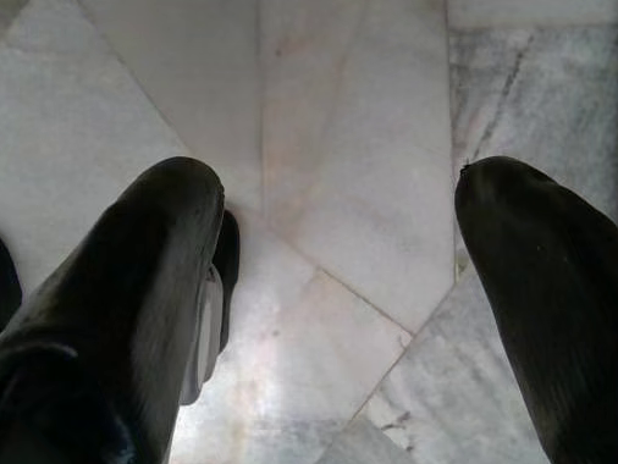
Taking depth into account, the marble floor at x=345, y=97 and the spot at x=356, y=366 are 351 millimetres apart.
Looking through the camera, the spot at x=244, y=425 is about 661 millimetres away.
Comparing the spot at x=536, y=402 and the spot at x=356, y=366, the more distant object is the spot at x=356, y=366.
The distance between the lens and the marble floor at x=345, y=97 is 620 millimetres.
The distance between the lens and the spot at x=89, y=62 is 614 millimetres.
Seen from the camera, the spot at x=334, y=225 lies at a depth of 631 millimetres.
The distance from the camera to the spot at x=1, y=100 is 616 millimetres.
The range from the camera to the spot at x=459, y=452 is 673 millimetres.
